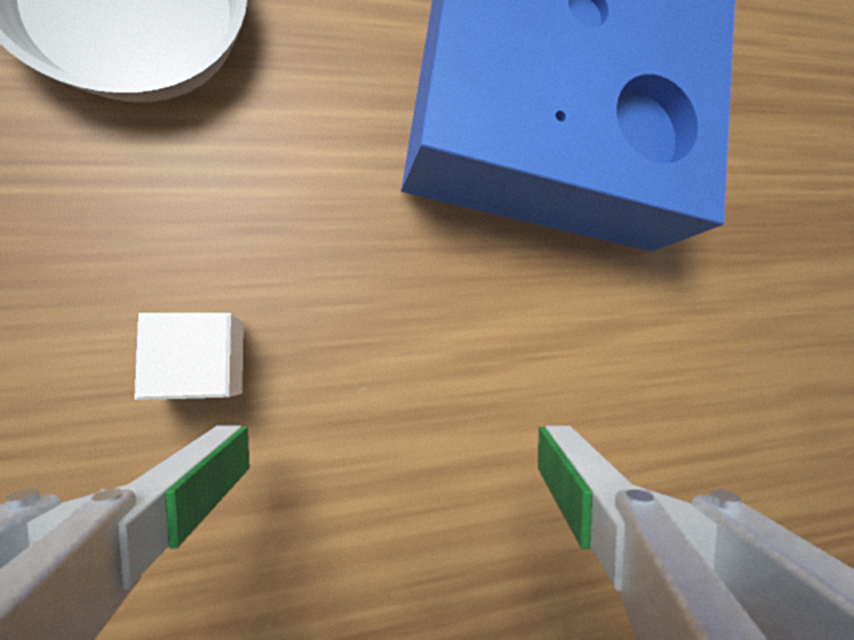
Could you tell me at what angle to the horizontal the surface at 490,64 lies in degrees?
around 0 deg

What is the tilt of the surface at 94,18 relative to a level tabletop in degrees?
around 0 deg

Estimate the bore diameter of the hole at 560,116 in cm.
around 0.4 cm

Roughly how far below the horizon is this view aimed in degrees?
around 75 deg

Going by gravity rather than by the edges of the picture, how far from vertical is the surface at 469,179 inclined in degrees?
around 0 deg

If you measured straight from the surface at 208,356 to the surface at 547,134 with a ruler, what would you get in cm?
around 13.3 cm

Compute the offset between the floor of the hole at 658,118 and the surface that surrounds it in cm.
around 1.1 cm

